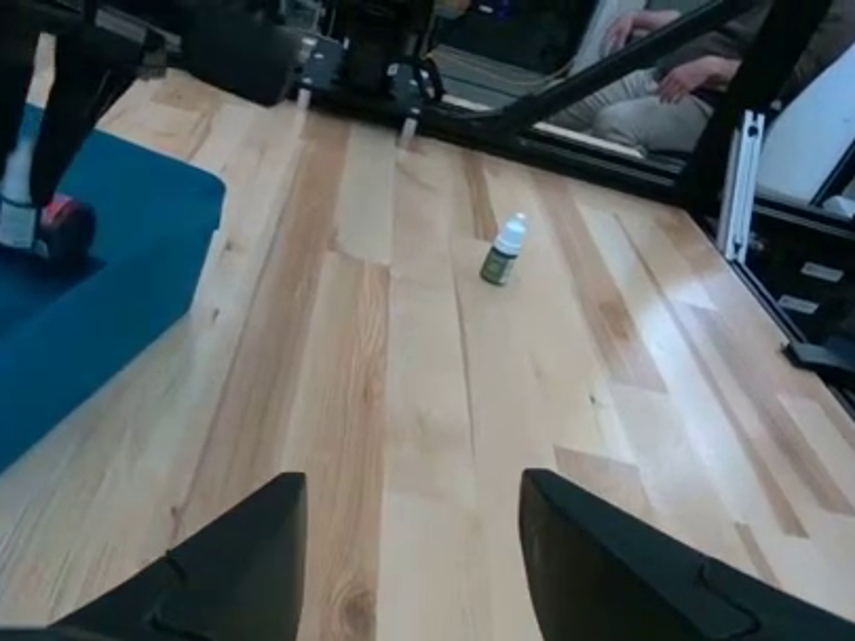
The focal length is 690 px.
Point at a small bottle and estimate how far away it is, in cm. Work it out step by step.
Position in the image: (501, 262)
Endpoints: (490, 283), (520, 213)
Span in the image = √((520 − 490)² + (283 − 213)²) = 76 px
True span ≈ 5.0 cm
Depth = focal length × true span ÷ span in the image = 690 × 5.0 ÷ 76 = 45.4 cm
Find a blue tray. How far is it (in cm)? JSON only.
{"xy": [3, 359], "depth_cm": 21.2}
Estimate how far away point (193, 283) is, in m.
0.342
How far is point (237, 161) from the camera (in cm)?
52.4
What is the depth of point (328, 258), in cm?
44.1
